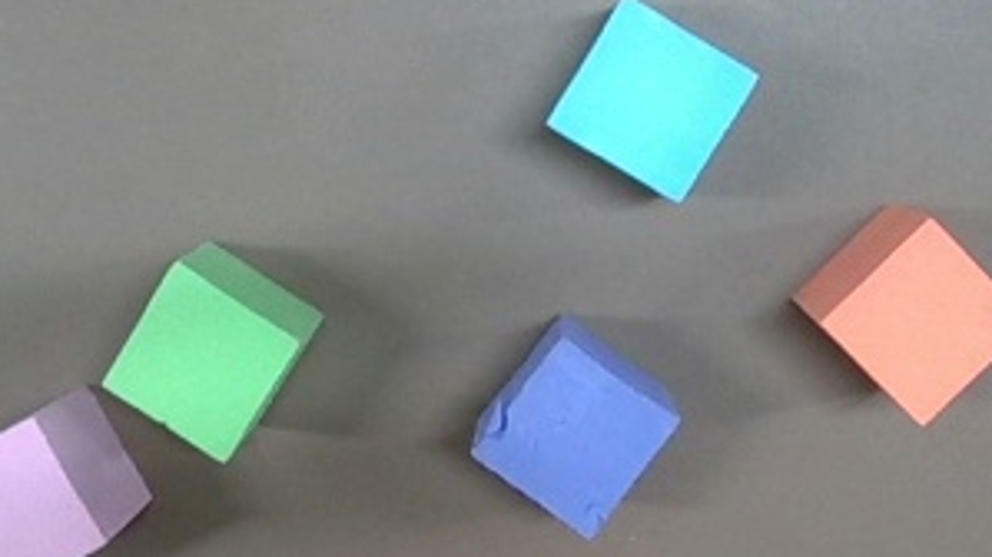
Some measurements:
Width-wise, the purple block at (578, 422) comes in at 63 mm.
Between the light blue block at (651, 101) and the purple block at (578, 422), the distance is 129 mm.
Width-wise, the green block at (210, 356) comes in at 60 mm.
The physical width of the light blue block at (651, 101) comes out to 59 mm.
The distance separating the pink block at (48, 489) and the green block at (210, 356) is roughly 86 mm.
